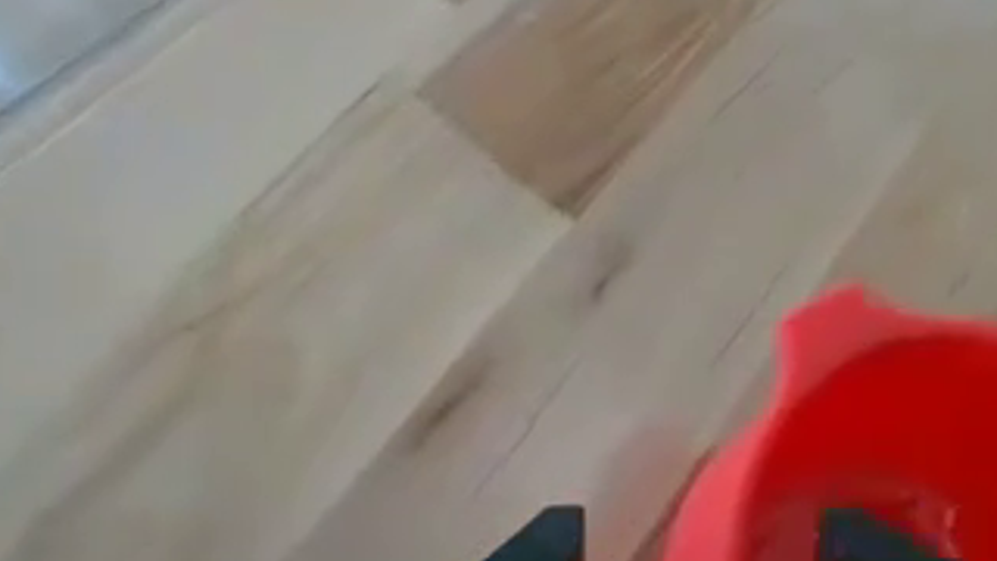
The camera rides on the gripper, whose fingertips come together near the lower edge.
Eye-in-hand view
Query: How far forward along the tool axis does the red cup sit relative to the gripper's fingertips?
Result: roughly 1.9 inches
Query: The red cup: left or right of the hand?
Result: right
